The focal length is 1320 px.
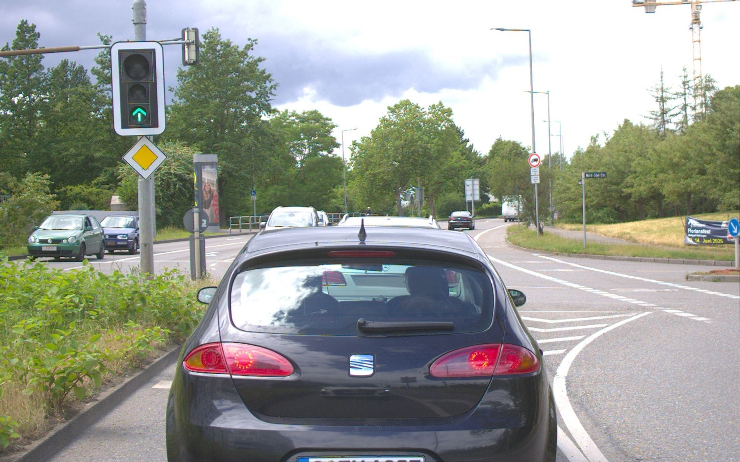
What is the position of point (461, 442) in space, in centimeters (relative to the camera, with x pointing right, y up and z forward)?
(37, -85, 520)

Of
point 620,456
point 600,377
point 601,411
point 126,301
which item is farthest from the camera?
point 126,301

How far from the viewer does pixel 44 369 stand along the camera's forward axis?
8967 millimetres

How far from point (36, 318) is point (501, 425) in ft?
26.8

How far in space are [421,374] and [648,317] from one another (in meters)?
14.6

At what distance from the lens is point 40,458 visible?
7.67 m

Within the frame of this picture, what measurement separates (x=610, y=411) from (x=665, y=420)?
0.60 metres

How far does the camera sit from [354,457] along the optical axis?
5123 millimetres

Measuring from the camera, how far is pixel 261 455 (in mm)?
5274

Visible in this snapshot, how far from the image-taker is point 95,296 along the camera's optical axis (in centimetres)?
1332

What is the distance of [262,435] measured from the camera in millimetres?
5333

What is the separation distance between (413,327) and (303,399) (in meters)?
1.00

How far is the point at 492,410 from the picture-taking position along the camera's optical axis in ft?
17.4

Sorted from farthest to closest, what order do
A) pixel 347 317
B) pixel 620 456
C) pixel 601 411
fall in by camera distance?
1. pixel 601 411
2. pixel 620 456
3. pixel 347 317

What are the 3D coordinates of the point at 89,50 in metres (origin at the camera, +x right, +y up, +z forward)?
(-7.22, 4.55, 34.32)

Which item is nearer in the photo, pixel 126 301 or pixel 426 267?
pixel 426 267

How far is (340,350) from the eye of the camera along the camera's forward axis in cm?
549

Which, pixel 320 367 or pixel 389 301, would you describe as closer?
pixel 320 367

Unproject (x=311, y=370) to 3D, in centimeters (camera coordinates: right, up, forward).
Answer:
(-23, -58, 537)

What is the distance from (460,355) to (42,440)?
11.7ft

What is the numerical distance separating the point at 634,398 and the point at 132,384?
4174mm

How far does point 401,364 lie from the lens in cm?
528

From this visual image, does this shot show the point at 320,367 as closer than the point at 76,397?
Yes
